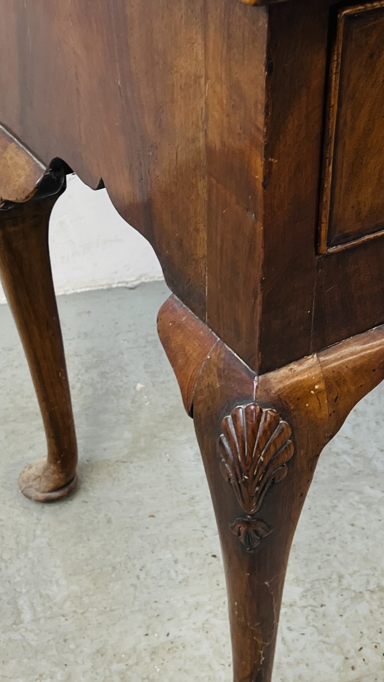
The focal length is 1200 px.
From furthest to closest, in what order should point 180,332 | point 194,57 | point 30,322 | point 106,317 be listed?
point 106,317 > point 30,322 > point 180,332 > point 194,57

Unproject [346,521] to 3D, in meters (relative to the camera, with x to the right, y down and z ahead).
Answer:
(0.20, 0.23, 1.56)

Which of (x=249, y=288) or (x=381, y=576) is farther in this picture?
(x=381, y=576)

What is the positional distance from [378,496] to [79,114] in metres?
0.74

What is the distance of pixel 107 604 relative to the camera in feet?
4.75

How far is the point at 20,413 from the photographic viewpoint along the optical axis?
1.74 metres

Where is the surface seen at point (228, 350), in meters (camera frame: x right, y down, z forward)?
(0.03, 0.01, 0.98)

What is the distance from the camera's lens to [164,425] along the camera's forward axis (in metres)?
1.72

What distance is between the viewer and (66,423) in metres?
1.54

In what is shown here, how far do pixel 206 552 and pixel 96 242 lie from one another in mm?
663

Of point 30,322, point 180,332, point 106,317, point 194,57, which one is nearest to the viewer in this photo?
point 194,57

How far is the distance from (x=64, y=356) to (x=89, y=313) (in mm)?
373

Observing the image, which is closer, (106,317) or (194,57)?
(194,57)

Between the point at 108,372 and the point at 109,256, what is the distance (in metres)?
0.26

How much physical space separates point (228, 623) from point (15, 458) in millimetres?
439

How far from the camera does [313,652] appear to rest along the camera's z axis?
1.39m

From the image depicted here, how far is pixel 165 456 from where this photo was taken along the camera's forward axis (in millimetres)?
1668

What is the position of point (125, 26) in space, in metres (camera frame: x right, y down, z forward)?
(-0.05, -0.25, 0.95)

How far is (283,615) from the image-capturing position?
143cm

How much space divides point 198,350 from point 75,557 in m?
0.59

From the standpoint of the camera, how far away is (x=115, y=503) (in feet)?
5.23

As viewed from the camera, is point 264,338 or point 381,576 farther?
point 381,576

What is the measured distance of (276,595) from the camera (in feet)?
3.57
